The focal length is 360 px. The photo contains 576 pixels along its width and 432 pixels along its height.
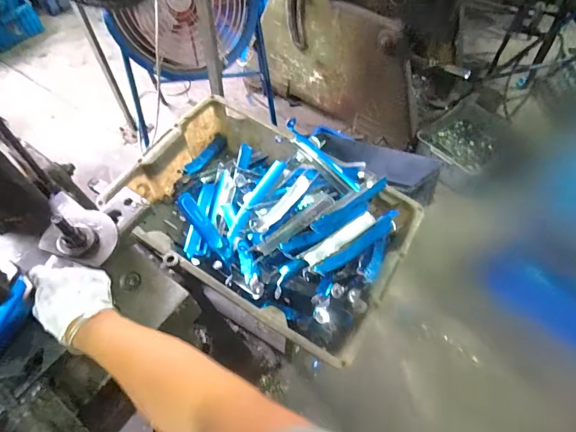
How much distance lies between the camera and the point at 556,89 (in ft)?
6.13

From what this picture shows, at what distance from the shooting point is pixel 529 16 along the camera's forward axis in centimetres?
178.8

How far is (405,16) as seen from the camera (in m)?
1.27

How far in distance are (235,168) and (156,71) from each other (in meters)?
0.52

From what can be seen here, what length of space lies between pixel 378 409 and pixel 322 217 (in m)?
0.82

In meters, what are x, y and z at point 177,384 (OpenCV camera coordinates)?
(-0.106, 0.161, 0.349)

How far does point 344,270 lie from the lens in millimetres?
695

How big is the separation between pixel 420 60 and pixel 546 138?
27.20 inches

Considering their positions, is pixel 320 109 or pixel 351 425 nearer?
pixel 351 425

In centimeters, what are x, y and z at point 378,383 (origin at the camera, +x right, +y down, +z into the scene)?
(30.3, 56.3, 122.2)

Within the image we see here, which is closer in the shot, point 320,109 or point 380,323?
point 380,323

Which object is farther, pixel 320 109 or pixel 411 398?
pixel 320 109

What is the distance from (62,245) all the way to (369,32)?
1285 mm

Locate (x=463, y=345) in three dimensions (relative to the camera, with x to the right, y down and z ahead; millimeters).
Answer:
(598, 443, 1241)

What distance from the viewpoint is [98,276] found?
18.04 inches

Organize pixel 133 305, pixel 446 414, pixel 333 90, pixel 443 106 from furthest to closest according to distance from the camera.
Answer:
pixel 443 106 → pixel 333 90 → pixel 446 414 → pixel 133 305

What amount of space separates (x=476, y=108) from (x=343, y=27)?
81.1cm

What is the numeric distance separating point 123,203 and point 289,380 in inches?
34.43

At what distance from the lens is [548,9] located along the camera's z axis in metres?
1.78

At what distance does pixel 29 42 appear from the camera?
213.0cm

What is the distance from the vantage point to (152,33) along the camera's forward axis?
1.04 metres

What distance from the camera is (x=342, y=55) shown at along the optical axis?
1.52 meters

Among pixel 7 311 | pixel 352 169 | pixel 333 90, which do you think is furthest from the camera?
pixel 333 90
